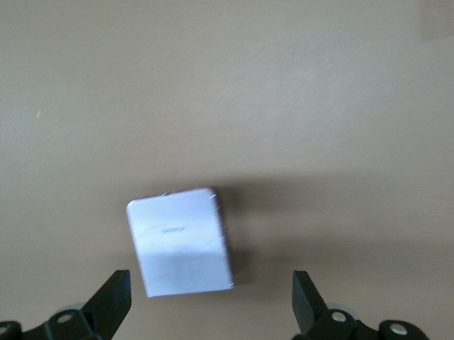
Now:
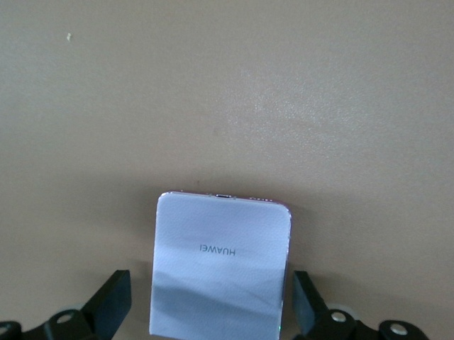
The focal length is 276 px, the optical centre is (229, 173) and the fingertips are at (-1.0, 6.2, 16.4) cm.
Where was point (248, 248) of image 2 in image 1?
[191, 224]
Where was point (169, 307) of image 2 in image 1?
[155, 275]
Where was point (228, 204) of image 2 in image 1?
[170, 199]
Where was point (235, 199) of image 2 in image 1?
[175, 194]
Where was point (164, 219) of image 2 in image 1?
[134, 219]
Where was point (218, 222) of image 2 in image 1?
[168, 212]
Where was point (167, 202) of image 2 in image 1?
[132, 208]
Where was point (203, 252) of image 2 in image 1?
[165, 234]
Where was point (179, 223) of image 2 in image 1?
[144, 219]
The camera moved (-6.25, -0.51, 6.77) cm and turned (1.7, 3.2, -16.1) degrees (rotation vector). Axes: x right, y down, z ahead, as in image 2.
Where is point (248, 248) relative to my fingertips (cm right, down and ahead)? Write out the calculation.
Same point in image 1: (191, 224)
Lens distortion: small
Without the rotation = (191, 224) rotated by (-1.7, -3.2, 16.1) degrees = (161, 218)
Parallax in x = 161 − 248 = -87 px
Pixels from centre = 161 − 229 = -68 px
Depth = (focal length × move right − pixels from centre × move ahead) / parallax = (276 × (-6.25) − (-68) × 6.77) / (-87) = (-1725 − (-460.36)) / (-87) = -1264.64 / (-87) = 14.5 cm
Right of the camera = (x − centre x) × depth / focal length = (248 − 229) × 14.5 / 276 = 1.0 cm
Down from the camera = (y − centre y) × depth / focal length = (248 − 173) × 14.5 / 276 = 3.9 cm
From the fingertips = (right, down, depth) − fingertips = (1.0, 3.9, 14.5) − (-1.0, 6.2, 16.4) = (2.0, -2.3, -1.9) cm
Would closing now pinch that exact spot? no
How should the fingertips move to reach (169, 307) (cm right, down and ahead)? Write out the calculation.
Same point in image 1: (155, 275)
Lens distortion: small
Without the rotation = (155, 275) rotated by (-1.7, -3.2, 16.1) degrees = (110, 259)
Parallax in x = 110 − 169 = -59 px
Pixels from centre = 110 − 229 = -119 px
Depth = (focal length × move right − pixels from centre × move ahead) / parallax = (276 × (-6.25) − (-119) × 6.77) / (-59) = (-1725 − (-805.63)) / (-59) = -919.37 / (-59) = 15.6 cm
Right of the camera = (x − centre x) × depth / focal length = (169 − 229) × 15.6 / 276 = -3.4 cm
Down from the camera = (y − centre y) × depth / focal length = (307 − 173) × 15.6 / 276 = 7.6 cm
From the fingertips = (right, down, depth) − fingertips = (-3.4, 7.6, 15.6) − (-1.0, 6.2, 16.4) = (-2.4, 1.4, -0.8) cm
Would closing now pinch that exact spot? maybe
